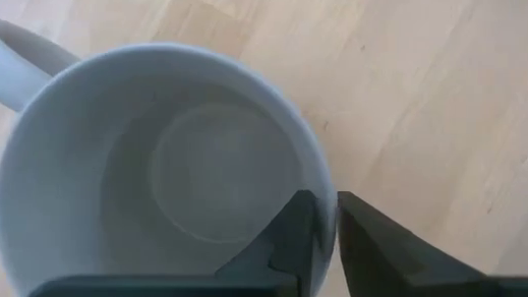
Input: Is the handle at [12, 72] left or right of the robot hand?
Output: Left.
